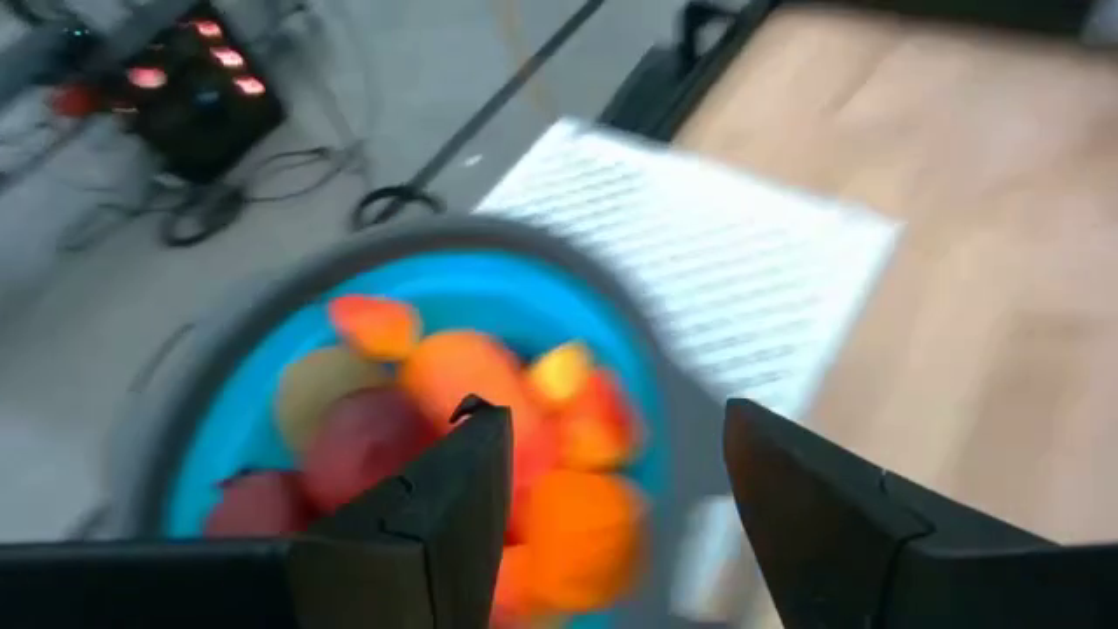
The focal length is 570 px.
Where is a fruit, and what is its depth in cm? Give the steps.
Location: (374, 435)
Endpoints: (304, 487), (410, 402)
Apparent size = √((410 − 304)² + (487 − 402)²) = 136 px
Actual size ≈ 4.3 cm
Distance = focal length × actual size ÷ apparent size = 570 × 4.3 ÷ 136 = 18.0 cm
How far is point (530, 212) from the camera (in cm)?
34.2
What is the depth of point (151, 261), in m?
2.024
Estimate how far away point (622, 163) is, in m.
0.348
